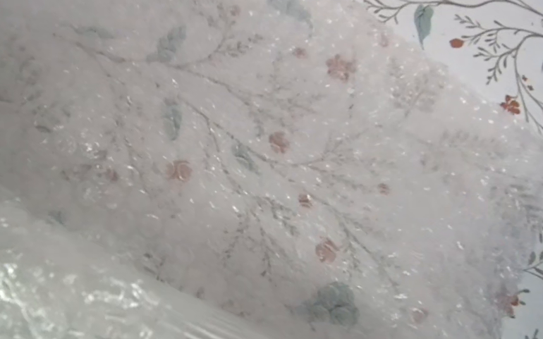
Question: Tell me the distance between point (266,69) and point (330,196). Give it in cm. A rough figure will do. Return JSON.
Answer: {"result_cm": 7}

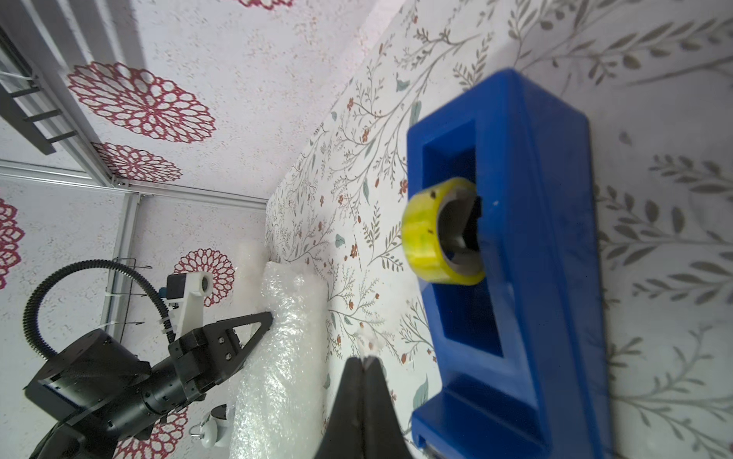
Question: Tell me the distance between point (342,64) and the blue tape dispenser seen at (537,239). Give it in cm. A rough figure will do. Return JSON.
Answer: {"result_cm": 38}

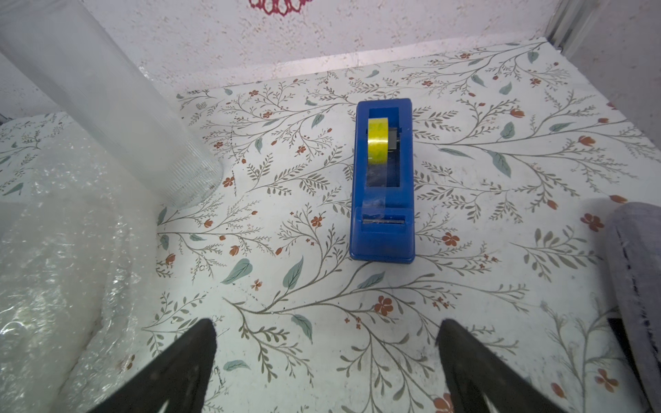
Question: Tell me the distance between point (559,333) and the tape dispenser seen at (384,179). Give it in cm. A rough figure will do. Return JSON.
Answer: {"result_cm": 17}

